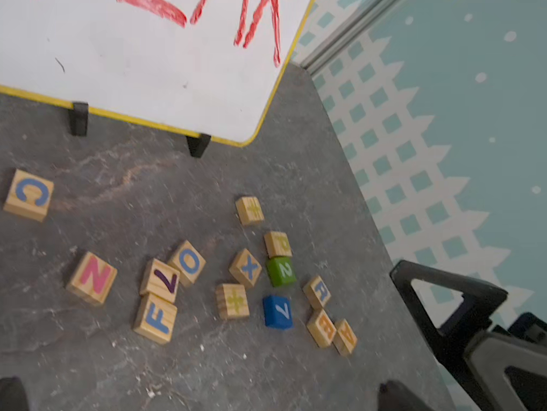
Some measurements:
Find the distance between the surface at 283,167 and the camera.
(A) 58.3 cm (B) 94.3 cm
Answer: (A) 58.3 cm
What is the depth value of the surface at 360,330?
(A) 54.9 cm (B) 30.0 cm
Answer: (A) 54.9 cm
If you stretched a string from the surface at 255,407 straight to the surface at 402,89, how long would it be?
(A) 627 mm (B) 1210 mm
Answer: (A) 627 mm
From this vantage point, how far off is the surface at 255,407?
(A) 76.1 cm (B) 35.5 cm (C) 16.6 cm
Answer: (B) 35.5 cm
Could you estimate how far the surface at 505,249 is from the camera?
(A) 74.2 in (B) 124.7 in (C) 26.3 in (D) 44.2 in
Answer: (C) 26.3 in
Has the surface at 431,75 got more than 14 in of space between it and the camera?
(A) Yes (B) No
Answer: (A) Yes
